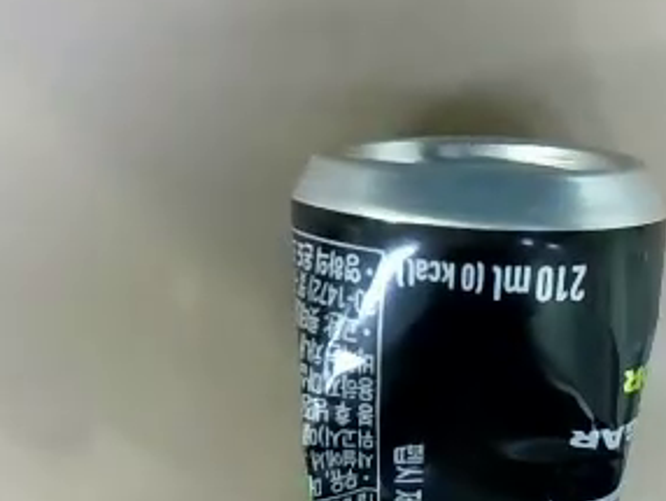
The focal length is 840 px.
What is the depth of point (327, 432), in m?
0.104
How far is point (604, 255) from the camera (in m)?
0.094
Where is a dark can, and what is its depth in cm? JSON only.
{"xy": [476, 271], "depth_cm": 9.3}
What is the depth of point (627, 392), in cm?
10.1
